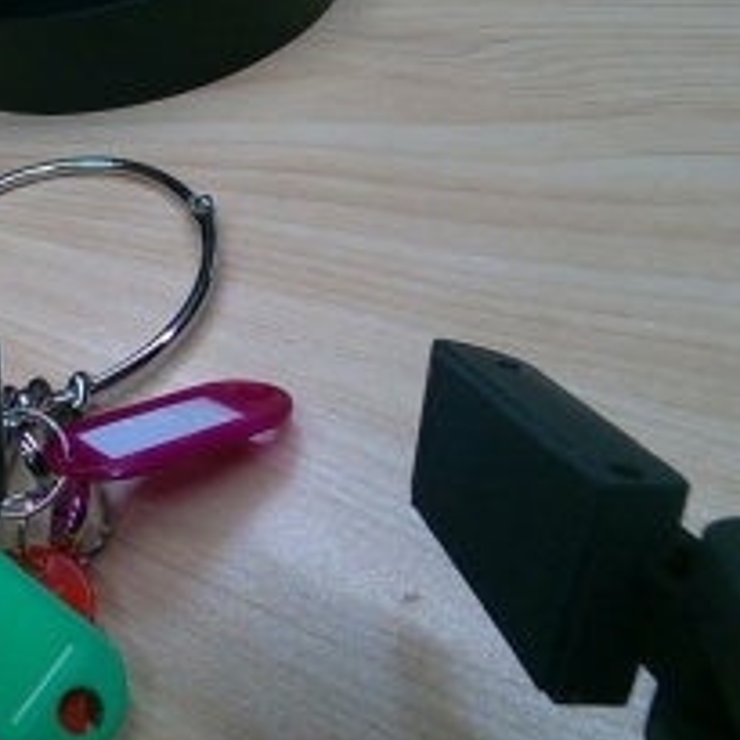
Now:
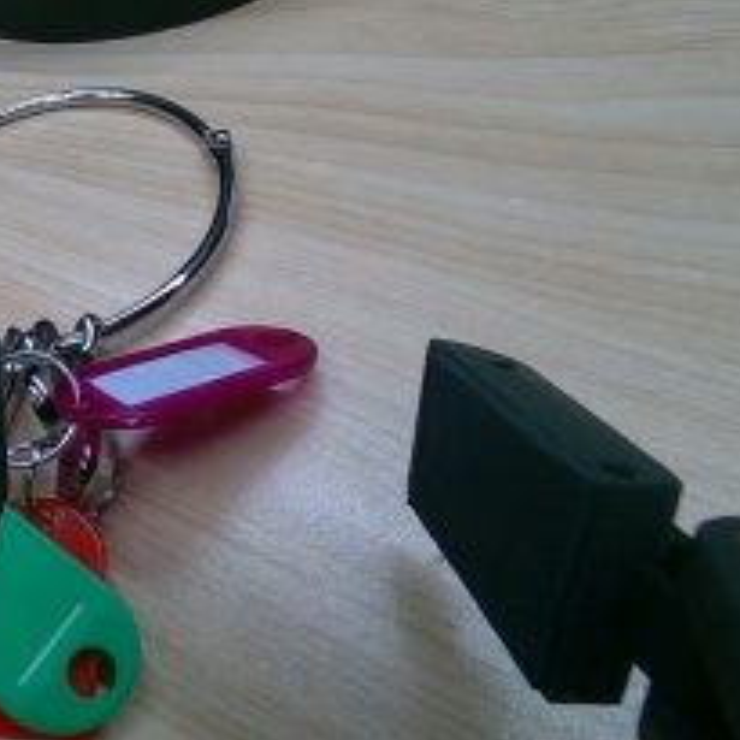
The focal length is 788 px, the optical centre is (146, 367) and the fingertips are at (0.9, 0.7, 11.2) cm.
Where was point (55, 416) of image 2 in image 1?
[46, 470]
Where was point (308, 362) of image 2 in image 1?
[285, 414]
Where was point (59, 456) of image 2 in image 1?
[50, 506]
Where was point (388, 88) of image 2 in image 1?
[360, 153]
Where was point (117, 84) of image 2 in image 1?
[107, 153]
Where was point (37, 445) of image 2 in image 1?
[30, 496]
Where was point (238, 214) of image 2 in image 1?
[220, 275]
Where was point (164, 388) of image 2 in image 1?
[152, 439]
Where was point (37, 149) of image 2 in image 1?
[33, 216]
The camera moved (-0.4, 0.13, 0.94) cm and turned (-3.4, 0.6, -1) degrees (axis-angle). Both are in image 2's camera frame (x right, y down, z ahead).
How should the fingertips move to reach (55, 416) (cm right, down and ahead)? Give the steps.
In image 1: (46, 470)
Lens distortion: small
Without the rotation = (46, 470) rotated by (3.4, -0.6, 1) degrees = (37, 421)
Parallax in x = 37 - 55 = -18 px
Pixels from centre = 37 - 146 = -109 px
Depth = (focal length * move right - pixels from centre * move ahead) / parallax = (788 * (-0.4) - (-109) * 0.94) / (-18) = (-315.2 - (-102.46)) / (-18) = -212.74 / (-18) = 11.8 cm
Right of the camera = (x - centre x) * depth / focal length = (55 - 146) * 11.8 / 788 = -1.4 cm
Down from the camera = (y - centre y) * depth / focal length = (416 - 367) * 11.8 / 788 = 0.7 cm
From the fingertips = (right, down, depth) - fingertips = (-1.4, 0.7, 11.8) - (0.9, 0.7, 11.2) = (-2.3, 0.0, 0.6) cm
Would closing now pinch that exact spot? maybe
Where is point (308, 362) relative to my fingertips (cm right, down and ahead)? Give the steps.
In image 1: (285, 414)
Lens distortion: small
Without the rotation = (285, 414) rotated by (3.4, -0.6, 1) degrees = (276, 369)
Parallax in x = 276 - 308 = -32 px
Pixels from centre = 276 - 146 = 130 px
Depth = (focal length * move right - pixels from centre * move ahead) / parallax = (788 * (-0.4) - 130 * 0.94) / (-32) = (-315.2 - 122.2) / (-32) = -437.4 / (-32) = 13.7 cm
Right of the camera = (x - centre x) * depth / focal length = (308 - 146) * 13.7 / 788 = 2.8 cm
Down from the camera = (y - centre y) * depth / focal length = (362 - 367) * 13.7 / 788 = -0.1 cm
From the fingertips = (right, down, depth) - fingertips = (2.8, -0.1, 13.7) - (0.9, 0.7, 11.2) = (1.9, -0.8, 2.5) cm
Would closing now pinch that exact spot? no
